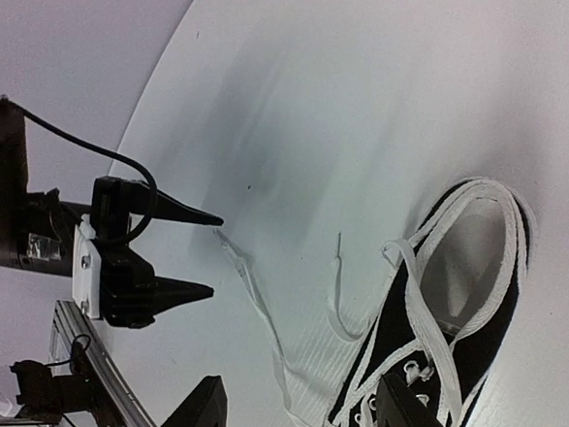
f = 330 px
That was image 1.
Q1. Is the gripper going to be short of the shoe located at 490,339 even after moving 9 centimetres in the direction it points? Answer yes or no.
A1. No.

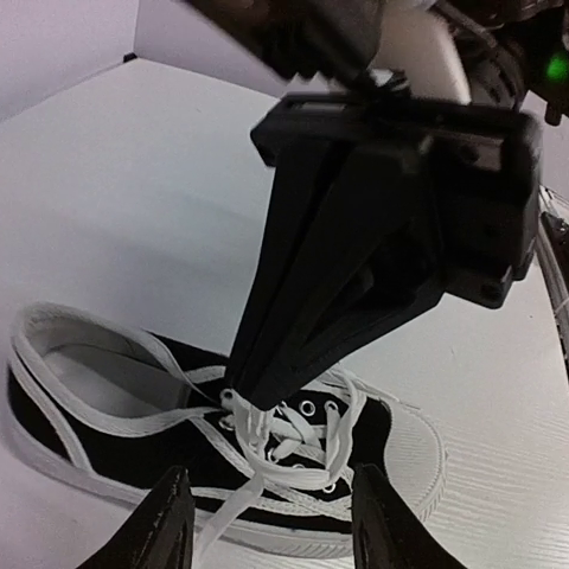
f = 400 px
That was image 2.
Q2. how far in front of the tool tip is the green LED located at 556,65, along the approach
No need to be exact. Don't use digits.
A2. Eleven centimetres.

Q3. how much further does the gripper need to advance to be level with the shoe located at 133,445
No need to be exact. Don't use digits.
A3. Four centimetres.

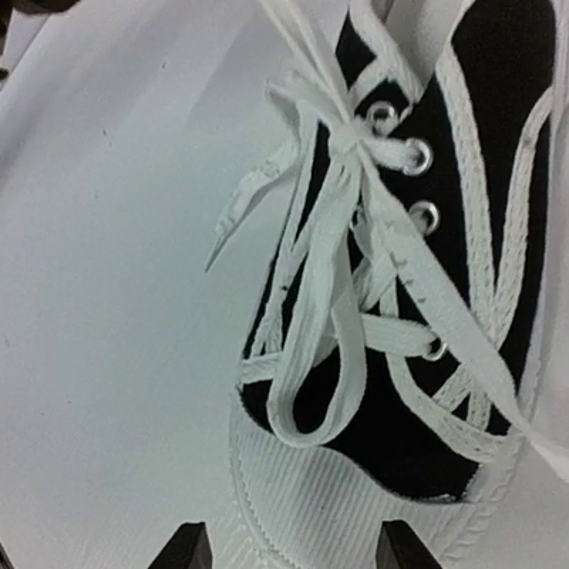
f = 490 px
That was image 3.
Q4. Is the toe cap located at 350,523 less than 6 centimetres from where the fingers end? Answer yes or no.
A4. Yes.

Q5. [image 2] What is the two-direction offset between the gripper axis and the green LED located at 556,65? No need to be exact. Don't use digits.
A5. Right by fourteen centimetres; up by twelve centimetres.

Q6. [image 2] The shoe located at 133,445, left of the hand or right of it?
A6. Left.

